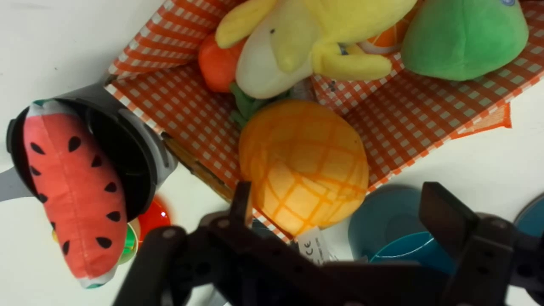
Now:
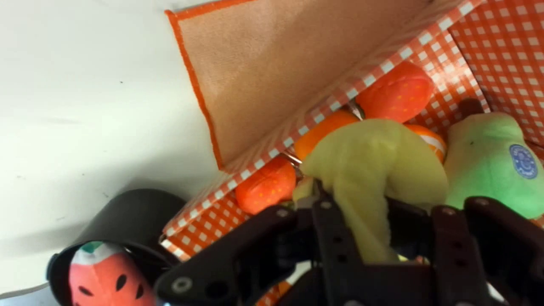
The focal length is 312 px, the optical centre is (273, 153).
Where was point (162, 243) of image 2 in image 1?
[107, 88]
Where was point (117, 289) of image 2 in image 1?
[70, 149]
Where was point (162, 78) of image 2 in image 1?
out of view
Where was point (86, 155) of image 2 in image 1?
[57, 45]
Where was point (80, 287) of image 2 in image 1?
[32, 144]
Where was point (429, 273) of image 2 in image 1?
on the gripper
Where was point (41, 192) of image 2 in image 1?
[18, 89]
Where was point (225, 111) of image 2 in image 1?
out of view
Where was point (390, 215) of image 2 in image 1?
on the gripper
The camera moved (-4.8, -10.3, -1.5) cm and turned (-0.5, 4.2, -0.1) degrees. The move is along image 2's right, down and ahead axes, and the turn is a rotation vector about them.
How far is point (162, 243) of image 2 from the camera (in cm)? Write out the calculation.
In image 1: (107, 88)
Lens distortion: small
With the camera's turn undone = (107, 88) rotated by (0.5, -4.2, 0.1) degrees = (76, 82)
Disparity in y = 82 - 243 = -161 px
Pixels from centre = 82 - 153 = -71 px
Depth = (focal length * move down - pixels from centre * move ahead) / disparity = (312 * (-10.3) - (-71) * (-1.5)) / (-161) = (-3213.6 - 106.5) / (-161) = -3320.1 / (-161) = 20.6 cm
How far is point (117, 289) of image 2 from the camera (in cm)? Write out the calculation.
In image 1: (70, 149)
Lens distortion: small
With the camera's turn undone = (70, 149) rotated by (0.5, -4.2, 0.1) degrees = (36, 146)
Disparity in y = 146 - 289 = -143 px
Pixels from centre = 146 - 153 = -7 px
Depth = (focal length * move down - pixels from centre * move ahead) / disparity = (312 * (-10.3) - (-7) * (-1.5)) / (-143) = (-3213.6 - 10.5) / (-143) = -3224.1 / (-143) = 22.5 cm
